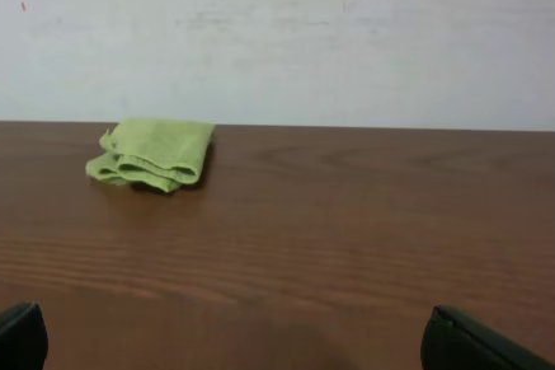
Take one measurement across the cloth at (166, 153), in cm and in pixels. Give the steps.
True size ≈ 11.9 cm
Opposite edges: (100, 143), (203, 160)
Apparent size = sqrt((203 - 100)^2 + (160 - 143)^2) = 104 px
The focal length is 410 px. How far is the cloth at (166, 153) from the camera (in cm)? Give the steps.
Distance = focal length * true size / apparent size = 410 * 11.9 / 104 = 46.9 cm
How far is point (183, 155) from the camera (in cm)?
47.4
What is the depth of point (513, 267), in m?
0.34
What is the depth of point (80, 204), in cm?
45.7
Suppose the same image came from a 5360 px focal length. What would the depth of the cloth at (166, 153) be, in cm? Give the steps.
Distance = focal length * true size / apparent size = 5360 * 11.9 / 104 = 613.3 cm
